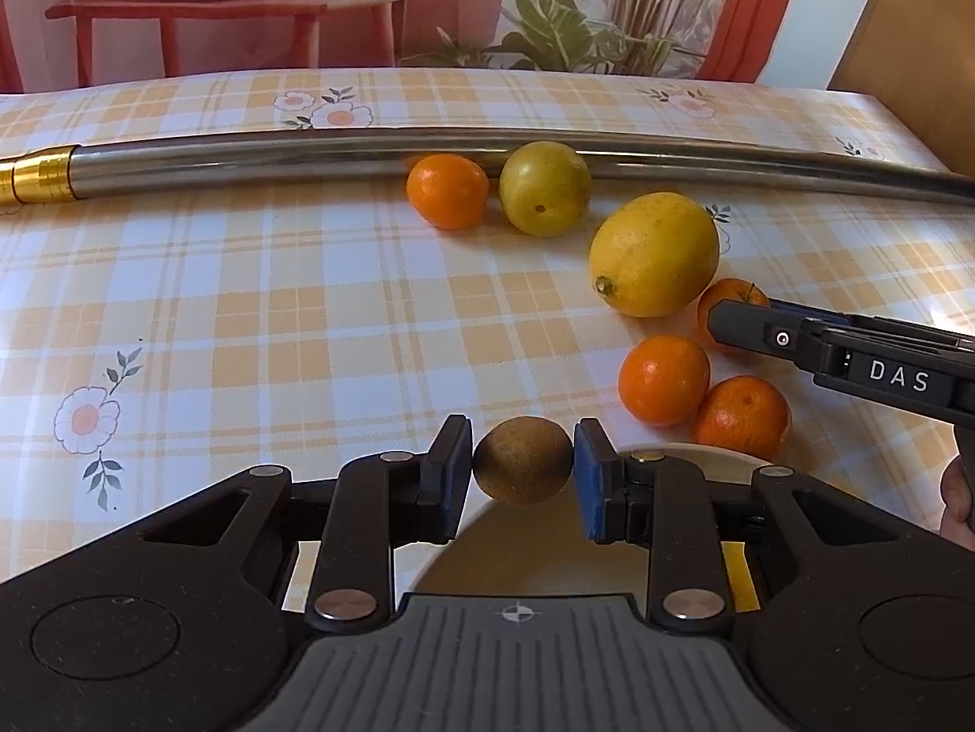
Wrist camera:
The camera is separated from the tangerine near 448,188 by 28 centimeters.
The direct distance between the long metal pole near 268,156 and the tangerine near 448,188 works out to 10 centimeters.
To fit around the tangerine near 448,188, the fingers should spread 4 centimeters.
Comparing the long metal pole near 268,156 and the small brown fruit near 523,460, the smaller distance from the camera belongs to the small brown fruit.
